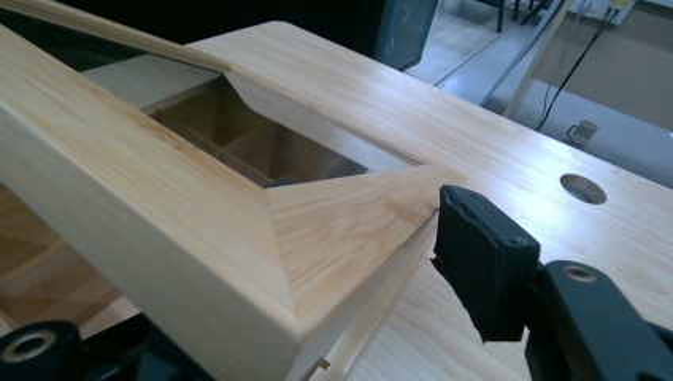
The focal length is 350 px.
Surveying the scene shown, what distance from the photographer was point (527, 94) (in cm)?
167.4

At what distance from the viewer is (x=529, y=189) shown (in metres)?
0.375

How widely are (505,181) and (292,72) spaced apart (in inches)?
12.46

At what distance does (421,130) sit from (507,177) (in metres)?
0.112

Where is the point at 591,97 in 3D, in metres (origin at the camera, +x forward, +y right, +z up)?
(1.372, 1.024, 0.371)

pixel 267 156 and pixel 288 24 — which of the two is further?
pixel 288 24

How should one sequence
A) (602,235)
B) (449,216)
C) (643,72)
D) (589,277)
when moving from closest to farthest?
(589,277) → (449,216) → (602,235) → (643,72)

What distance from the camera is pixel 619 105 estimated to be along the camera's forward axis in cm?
133.5

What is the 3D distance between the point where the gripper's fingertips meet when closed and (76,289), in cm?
18.2

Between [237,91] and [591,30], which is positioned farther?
[591,30]

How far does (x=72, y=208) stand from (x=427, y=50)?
8.593 ft

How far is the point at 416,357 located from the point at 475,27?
3.249m

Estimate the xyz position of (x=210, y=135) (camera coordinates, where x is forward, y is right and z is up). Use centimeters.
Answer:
(30.8, -11.2, 4.9)

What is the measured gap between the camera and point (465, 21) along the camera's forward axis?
9.744 feet

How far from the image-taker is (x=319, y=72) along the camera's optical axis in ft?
1.655

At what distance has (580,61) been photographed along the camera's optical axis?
51.19 inches

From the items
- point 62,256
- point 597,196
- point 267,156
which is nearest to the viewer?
point 62,256

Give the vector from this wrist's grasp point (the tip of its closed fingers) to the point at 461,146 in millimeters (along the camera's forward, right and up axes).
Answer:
(303, 142, 59)

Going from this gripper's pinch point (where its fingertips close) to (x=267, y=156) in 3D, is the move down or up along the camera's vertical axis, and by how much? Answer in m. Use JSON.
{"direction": "up", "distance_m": 0.034}

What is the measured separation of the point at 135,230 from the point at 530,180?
420 mm

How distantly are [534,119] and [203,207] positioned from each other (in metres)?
1.937

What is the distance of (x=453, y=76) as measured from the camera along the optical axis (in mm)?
2140

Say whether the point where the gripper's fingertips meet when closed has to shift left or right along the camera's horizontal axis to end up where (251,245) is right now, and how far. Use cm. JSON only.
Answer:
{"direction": "left", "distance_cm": 2.1}

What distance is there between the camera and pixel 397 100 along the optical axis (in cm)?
47.5

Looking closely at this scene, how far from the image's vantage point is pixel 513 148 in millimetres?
430

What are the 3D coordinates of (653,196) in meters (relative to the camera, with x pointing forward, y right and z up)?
(0.398, 0.368, -0.007)

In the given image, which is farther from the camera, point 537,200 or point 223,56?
point 223,56
